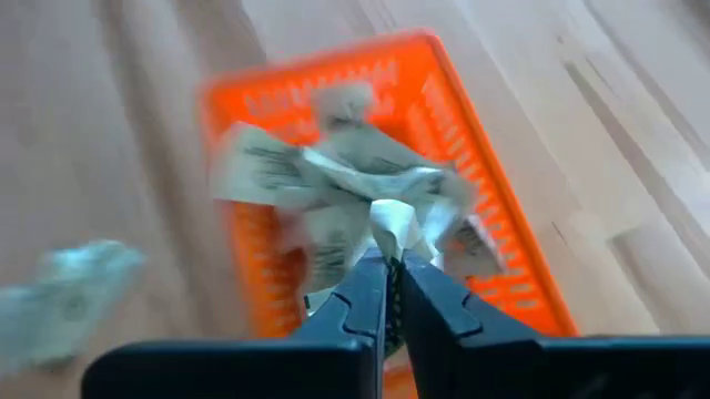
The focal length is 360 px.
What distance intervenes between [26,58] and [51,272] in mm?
139

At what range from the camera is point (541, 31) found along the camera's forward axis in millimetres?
251

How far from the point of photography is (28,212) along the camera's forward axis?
195 mm

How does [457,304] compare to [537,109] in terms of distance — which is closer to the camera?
[457,304]

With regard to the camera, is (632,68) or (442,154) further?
(632,68)

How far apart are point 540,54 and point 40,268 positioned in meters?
0.327

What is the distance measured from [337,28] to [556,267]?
0.668 ft

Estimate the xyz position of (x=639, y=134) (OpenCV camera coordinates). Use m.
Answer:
(0.181, -0.043, 0.231)

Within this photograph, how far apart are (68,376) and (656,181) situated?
343mm

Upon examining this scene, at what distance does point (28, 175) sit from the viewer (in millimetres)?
201

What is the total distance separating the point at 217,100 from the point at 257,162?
0.034m

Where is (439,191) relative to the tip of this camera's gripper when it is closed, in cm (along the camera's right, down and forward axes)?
(2.2, -2.3, 3.9)

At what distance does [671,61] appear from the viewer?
9.80 inches

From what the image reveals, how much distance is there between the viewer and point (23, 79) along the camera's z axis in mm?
217

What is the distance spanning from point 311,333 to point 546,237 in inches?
7.40

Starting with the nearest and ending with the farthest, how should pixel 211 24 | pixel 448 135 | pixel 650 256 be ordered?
1. pixel 448 135
2. pixel 650 256
3. pixel 211 24

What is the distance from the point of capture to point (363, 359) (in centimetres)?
3.7

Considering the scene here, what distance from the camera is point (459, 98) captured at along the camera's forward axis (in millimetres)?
167

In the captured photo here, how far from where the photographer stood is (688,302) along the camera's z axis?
201mm

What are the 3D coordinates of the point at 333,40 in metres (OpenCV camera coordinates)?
(-0.018, -0.107, 0.240)

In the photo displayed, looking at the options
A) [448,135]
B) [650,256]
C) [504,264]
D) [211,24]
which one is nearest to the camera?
[504,264]

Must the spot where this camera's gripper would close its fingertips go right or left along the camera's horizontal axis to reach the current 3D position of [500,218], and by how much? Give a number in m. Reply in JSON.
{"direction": "right", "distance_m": 0.052}

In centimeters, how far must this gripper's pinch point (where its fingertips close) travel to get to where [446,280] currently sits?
2.9

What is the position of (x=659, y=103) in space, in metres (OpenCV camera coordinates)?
(0.200, -0.065, 0.238)

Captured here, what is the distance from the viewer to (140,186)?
203 millimetres

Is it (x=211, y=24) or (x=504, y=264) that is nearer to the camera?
(x=504, y=264)

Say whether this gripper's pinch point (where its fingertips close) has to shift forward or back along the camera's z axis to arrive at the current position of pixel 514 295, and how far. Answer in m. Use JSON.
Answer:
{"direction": "forward", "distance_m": 0.056}
